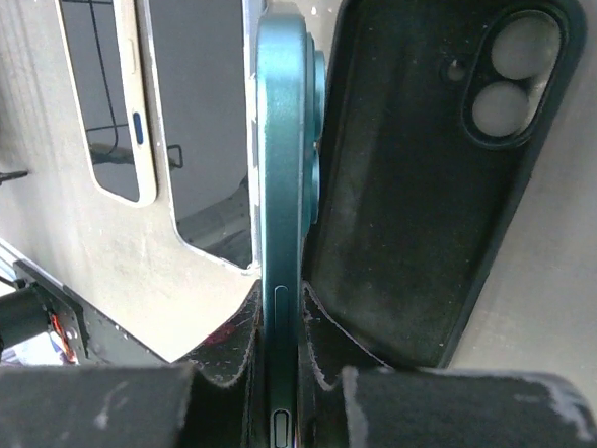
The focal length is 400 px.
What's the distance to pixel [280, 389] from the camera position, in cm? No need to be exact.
Maybe 9 centimeters.
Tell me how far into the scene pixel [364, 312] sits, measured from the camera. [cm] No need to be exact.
About 18 centimeters.
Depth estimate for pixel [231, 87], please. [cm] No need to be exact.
That's 18 centimeters.
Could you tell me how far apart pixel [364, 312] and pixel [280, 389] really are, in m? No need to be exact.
It's about 0.09 meters.
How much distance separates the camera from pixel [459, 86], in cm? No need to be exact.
Approximately 13 centimeters.
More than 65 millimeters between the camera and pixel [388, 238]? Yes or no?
Yes.
